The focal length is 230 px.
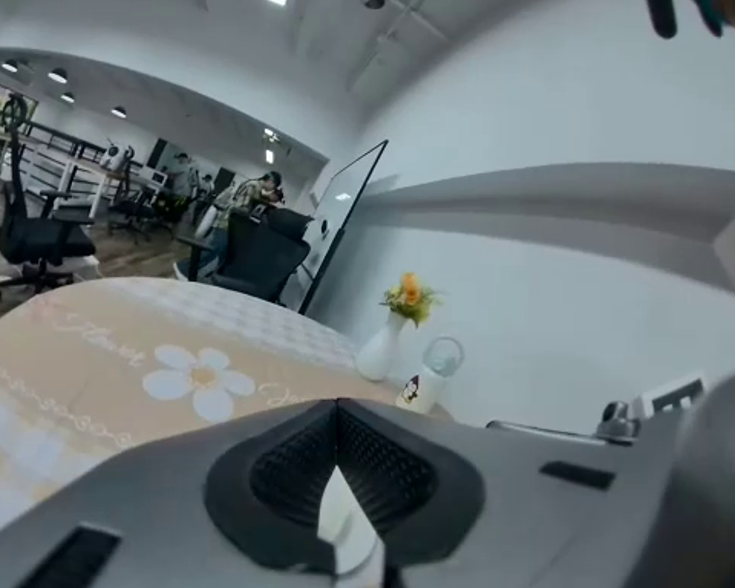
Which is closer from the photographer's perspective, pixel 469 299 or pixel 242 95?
pixel 469 299

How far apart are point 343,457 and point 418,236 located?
113.3cm

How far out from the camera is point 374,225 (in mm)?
1611

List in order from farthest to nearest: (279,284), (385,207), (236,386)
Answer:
(385,207)
(279,284)
(236,386)

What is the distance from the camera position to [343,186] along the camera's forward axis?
1.53 meters

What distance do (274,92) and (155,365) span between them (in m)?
3.23

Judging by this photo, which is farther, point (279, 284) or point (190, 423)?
point (279, 284)

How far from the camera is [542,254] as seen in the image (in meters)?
0.60

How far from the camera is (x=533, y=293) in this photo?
0.60 m

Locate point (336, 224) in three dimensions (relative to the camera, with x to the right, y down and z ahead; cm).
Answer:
(-17.3, -39.8, 126.8)

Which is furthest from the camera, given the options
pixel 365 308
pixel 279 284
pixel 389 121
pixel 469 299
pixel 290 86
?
pixel 290 86

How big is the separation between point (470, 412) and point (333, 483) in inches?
19.76

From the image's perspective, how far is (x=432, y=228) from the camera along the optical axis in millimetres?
1071

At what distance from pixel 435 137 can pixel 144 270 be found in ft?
9.23

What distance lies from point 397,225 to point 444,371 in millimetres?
1019

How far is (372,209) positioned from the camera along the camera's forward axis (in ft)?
5.70

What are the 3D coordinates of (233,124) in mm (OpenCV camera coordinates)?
(-2260, -2984, 3014)

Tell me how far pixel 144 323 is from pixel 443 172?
1087 mm

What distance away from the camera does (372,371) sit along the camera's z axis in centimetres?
62.0

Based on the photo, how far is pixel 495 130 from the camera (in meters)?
0.69

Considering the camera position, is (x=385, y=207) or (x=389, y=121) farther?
(x=389, y=121)

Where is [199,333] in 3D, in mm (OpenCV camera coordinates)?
(-342, 86, 399)

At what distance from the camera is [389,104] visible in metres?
1.98
